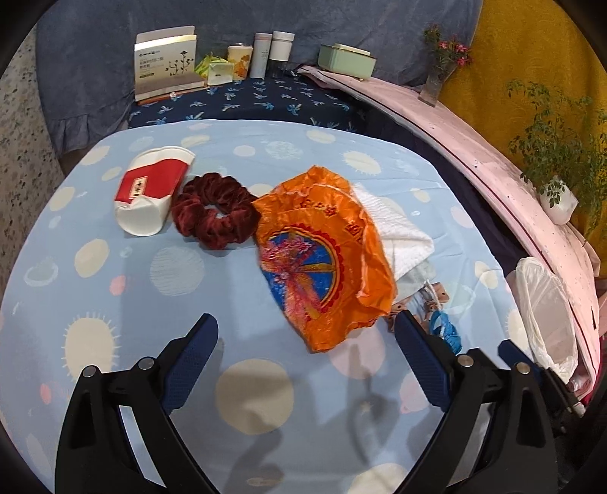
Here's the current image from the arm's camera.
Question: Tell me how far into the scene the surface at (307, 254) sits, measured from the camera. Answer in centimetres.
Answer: 16.8cm

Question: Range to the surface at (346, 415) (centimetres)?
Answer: 12.7cm

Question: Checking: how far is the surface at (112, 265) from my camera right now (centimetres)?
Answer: 15.5cm

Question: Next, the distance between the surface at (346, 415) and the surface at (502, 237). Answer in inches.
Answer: 23.5in

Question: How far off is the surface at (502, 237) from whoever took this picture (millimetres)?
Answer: 446mm

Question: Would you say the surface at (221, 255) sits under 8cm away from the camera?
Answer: No

